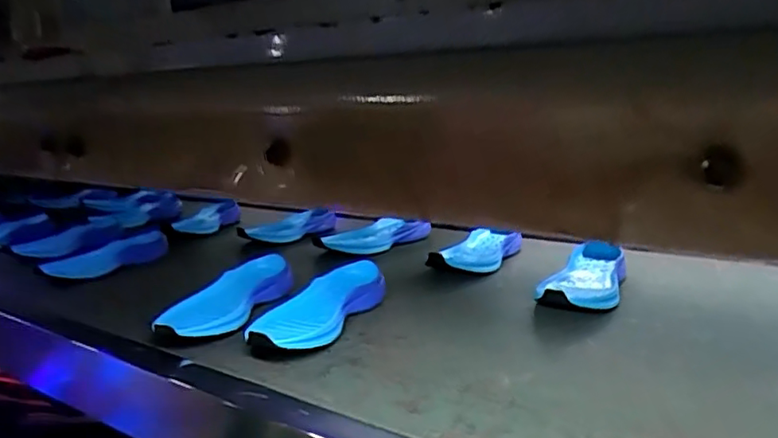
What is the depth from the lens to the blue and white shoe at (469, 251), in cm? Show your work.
Edges: (426, 264), (521, 234)
Real size across the view: about 17.3 cm
Size in pixels = sqrt((521 - 426)^2 + (264 - 234)^2) = 100 px
Focal length: about 580 px
Depth = focal length * real size / size in pixels = 580 * 17.3 / 100 = 100.3 cm
